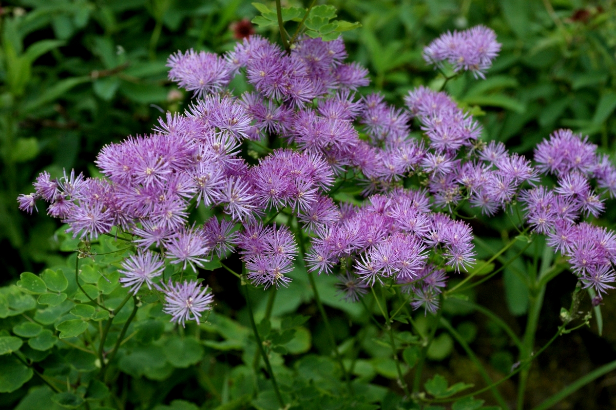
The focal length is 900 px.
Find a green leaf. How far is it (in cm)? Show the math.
Location: (54, 92)
Endpoints: (22, 109), (88, 76)
Apparent size = √((88 - 22)² + (109 - 76)²) = 74 px
True size ≈ 4.4 cm
Depth = focal length · true size / apparent size = 900 · 4.4 / 74 = 53.5 cm
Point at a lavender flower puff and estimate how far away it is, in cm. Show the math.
Location: (186, 301)
Endpoints: (164, 301), (212, 301)
Apparent size = 212 - 164 = 48 px
True size ≈ 1.7 cm
Depth = focal length · true size / apparent size = 900 · 1.7 / 48 = 31.9 cm
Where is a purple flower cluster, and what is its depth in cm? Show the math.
Location: (390, 242)
Endpoints: (307, 253), (471, 234)
Apparent size = √((471 - 307)² + (253 - 234)²) = 165 px
True size ≈ 6.5 cm
Depth = focal length · true size / apparent size = 900 · 6.5 / 165 = 35.5 cm
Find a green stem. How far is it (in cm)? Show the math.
Location: (323, 313)
Endpoints: (297, 224), (351, 394)
Apparent size = √((351 - 297)² + (394 - 224)²) = 178 px
True size ≈ 8.3 cm
Depth = focal length · true size / apparent size = 900 · 8.3 / 178 = 42.0 cm
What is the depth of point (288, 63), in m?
0.375
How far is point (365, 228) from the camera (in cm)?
35.3
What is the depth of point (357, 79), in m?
0.399
